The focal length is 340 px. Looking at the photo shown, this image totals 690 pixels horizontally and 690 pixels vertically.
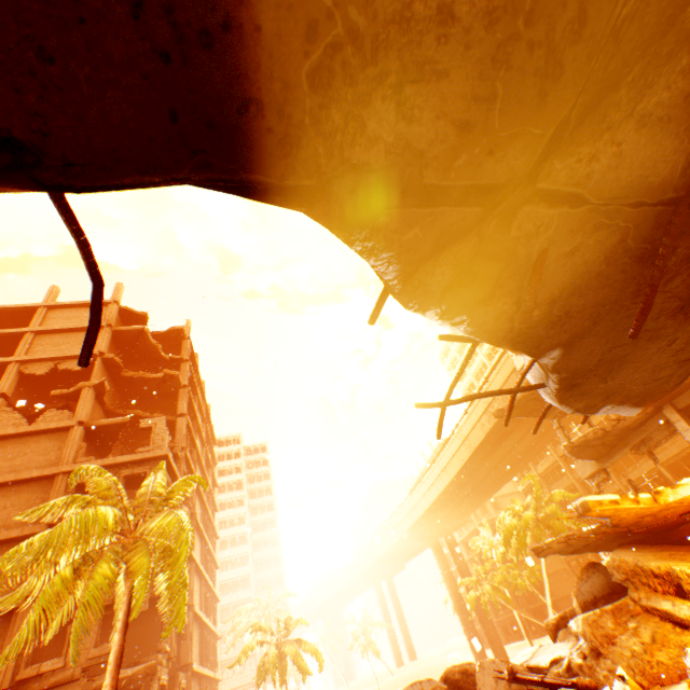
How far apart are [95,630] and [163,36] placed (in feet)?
72.5

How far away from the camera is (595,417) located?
38.6 meters

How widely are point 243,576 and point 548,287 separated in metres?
63.6

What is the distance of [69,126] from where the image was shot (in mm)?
712

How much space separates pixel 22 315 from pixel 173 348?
11.6m

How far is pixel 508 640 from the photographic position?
55.1 meters

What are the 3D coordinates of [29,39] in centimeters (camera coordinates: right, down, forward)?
(-56, -55, 62)

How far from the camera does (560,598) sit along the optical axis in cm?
5172

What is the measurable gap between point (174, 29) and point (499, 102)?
2.55 feet

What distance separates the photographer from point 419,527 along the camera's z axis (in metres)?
53.7

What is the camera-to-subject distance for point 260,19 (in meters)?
0.68

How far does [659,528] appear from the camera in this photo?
11.2m

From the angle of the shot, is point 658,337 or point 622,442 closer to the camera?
point 658,337

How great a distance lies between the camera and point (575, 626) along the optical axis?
10.1m

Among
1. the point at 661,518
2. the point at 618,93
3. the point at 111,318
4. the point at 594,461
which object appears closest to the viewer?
the point at 618,93

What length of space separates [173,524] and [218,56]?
12728 millimetres

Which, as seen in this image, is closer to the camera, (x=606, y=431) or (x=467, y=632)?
(x=606, y=431)

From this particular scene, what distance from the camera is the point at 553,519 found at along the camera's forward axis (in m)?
30.3

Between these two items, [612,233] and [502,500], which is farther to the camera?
[502,500]

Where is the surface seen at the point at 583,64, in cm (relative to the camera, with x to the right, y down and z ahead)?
(62, -73, 90)

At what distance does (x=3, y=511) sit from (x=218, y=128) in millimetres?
26034

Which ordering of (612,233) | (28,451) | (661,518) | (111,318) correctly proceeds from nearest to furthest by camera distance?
(612,233) → (661,518) → (28,451) → (111,318)

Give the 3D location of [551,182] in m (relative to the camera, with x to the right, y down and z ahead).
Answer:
(0.68, -0.53, 1.13)
